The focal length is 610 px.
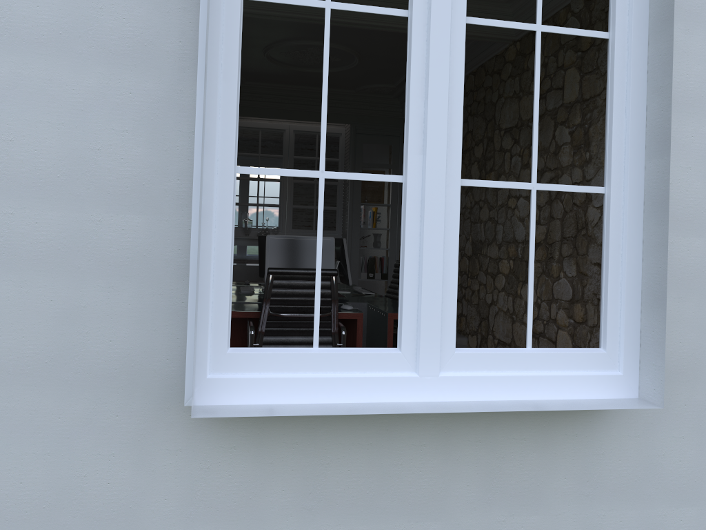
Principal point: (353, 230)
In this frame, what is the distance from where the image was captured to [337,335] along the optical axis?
12.3ft

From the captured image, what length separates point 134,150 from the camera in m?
1.94

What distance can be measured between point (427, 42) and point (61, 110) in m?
1.18

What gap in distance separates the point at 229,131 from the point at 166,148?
0.24 metres

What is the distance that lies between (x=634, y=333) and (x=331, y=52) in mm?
4461

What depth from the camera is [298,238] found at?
428 centimetres

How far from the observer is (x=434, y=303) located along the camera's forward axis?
1.98 metres

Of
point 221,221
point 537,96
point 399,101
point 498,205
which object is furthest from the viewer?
point 399,101

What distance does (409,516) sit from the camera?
2.10 metres

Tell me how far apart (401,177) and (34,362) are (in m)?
1.29

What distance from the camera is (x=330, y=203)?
26.2 feet

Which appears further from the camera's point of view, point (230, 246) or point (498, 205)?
point (498, 205)

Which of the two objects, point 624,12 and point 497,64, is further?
point 497,64

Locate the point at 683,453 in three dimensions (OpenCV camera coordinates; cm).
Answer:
(125, 84, 231)

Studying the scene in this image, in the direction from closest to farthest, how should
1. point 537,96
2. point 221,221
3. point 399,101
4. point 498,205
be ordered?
point 221,221 < point 537,96 < point 498,205 < point 399,101

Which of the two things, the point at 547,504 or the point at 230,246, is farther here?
the point at 547,504

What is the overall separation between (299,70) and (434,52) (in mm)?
4664

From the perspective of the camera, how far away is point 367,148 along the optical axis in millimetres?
10071

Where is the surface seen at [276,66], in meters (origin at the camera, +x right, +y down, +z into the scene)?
(-0.80, -1.73, 6.42)

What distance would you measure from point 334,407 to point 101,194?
985mm

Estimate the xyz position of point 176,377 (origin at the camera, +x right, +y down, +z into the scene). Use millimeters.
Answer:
(-565, 471, 1956)

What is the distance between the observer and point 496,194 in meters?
4.97

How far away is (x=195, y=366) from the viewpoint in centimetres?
183
